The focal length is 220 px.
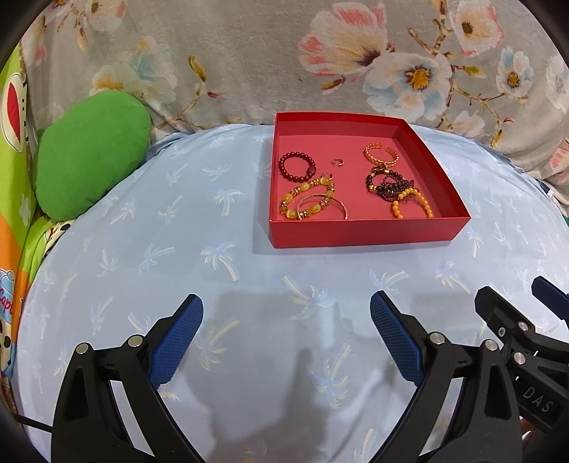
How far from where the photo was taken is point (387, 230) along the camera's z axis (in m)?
0.208

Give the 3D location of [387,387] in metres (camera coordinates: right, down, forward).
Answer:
(0.086, 0.131, 0.134)

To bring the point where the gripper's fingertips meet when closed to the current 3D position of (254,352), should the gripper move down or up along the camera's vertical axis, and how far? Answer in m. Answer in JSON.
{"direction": "down", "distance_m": 0.068}

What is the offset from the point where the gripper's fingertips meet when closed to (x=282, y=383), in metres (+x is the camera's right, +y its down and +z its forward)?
(-0.002, 0.088, 0.015)

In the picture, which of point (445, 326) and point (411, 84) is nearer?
point (445, 326)

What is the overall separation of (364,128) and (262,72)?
0.237 metres

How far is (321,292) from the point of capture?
0.197 m

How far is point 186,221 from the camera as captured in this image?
0.874ft

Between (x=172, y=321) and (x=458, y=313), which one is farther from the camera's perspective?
(x=458, y=313)

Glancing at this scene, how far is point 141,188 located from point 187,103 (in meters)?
0.250

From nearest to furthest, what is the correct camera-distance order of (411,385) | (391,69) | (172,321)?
(172,321) → (411,385) → (391,69)

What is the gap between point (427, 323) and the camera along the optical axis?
16.6cm

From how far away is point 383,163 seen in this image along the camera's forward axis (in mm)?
312

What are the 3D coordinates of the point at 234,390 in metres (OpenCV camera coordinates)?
(-0.041, 0.131, 0.141)

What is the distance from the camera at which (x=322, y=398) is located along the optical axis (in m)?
0.136

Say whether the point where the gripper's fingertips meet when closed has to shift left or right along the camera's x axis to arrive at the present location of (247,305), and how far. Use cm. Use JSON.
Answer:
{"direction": "left", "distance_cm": 3.4}

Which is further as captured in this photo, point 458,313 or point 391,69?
point 391,69

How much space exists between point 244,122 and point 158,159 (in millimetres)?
221

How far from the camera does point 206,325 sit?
0.179 metres

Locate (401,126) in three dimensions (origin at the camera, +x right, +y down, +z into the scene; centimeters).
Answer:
(22.0, -19.8, 33.7)

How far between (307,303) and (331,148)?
263 millimetres

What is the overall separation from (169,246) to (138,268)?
49 millimetres

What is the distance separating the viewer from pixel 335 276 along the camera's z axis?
0.209 meters

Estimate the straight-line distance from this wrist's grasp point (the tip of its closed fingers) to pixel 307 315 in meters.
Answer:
0.069

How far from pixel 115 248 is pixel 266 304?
0.230 metres

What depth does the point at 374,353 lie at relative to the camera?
15.6 centimetres

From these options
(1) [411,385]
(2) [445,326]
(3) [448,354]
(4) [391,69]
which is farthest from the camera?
(4) [391,69]
